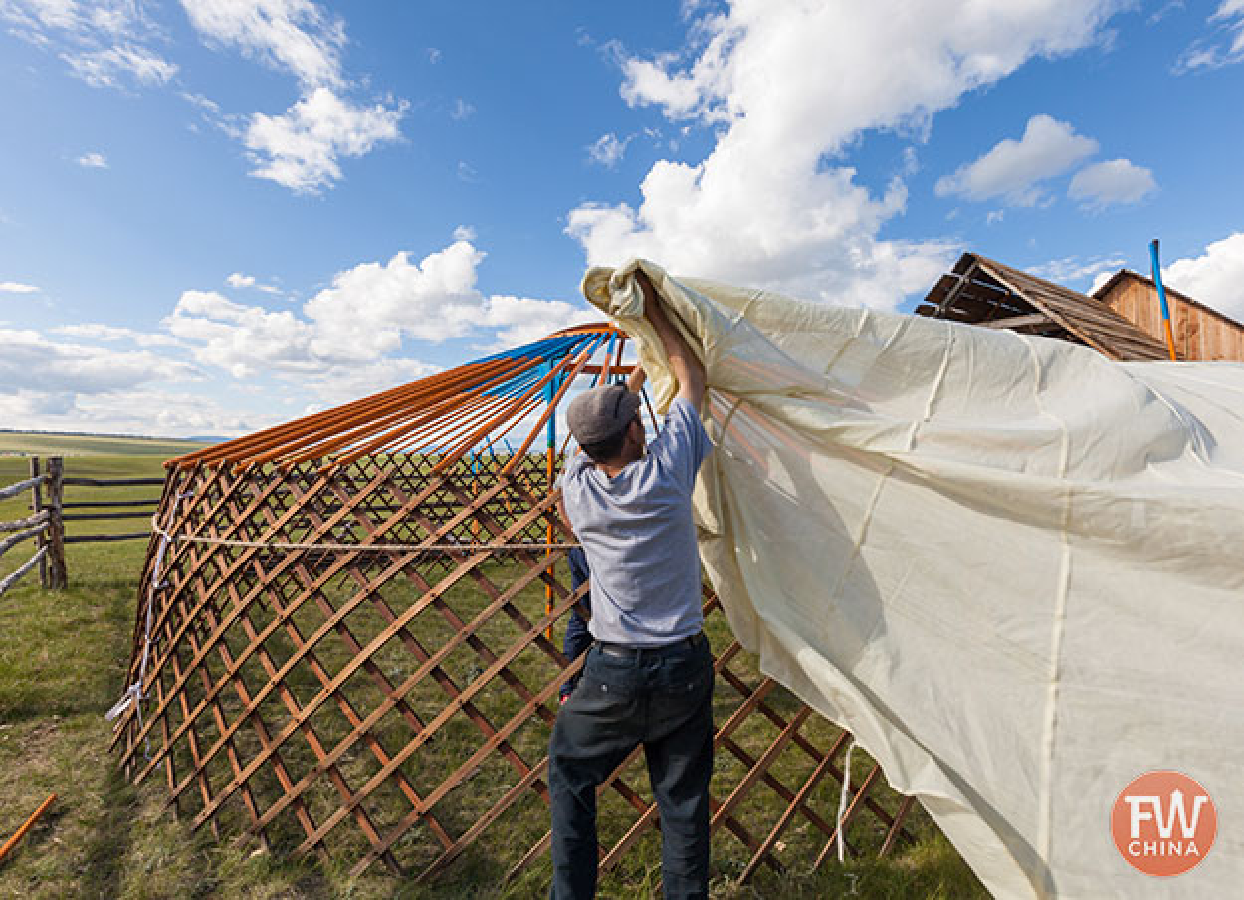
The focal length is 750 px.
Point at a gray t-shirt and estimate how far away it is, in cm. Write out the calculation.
Location: (641, 536)
Opposite edges: (633, 646), (675, 399)
Size in the image = √((675 − 633)² + (646 − 399)²) = 251 px
Physical size ≈ 68.6 cm
Distance from the camera = focal length × physical size / size in the image = 750 × 68.6 / 251 = 205.0 cm
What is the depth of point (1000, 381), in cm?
242.5
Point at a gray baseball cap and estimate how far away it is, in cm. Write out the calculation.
Location: (602, 413)
Opposite edges: (570, 429), (637, 395)
Size in the image = √((637 − 570)² + (429 − 395)²) = 75 px
Physical size ≈ 20.4 cm
Distance from the camera = focal length × physical size / size in the image = 750 × 20.4 / 75 = 204.0 cm
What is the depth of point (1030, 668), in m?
2.156
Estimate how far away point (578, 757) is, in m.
2.084
